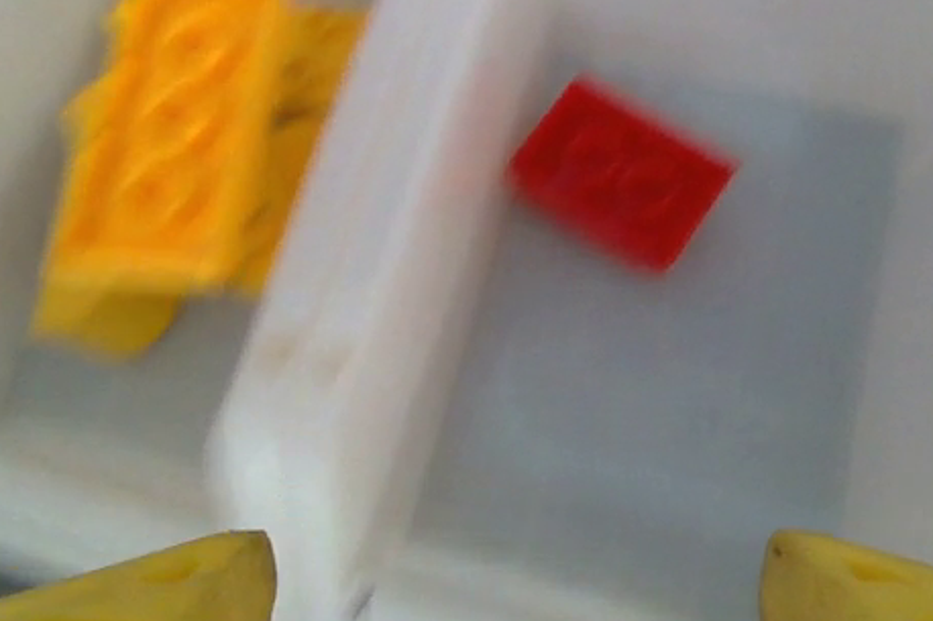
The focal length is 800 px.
If the gripper moved a little to the right in this view, would it get closer to the yellow-orange bricks?
A: no
B: yes
Answer:
A
After rotating the picture a whole turn, is the single red brick @ (622, 170) on the left or right of the yellow-orange bricks?
A: left
B: right
Answer:
B
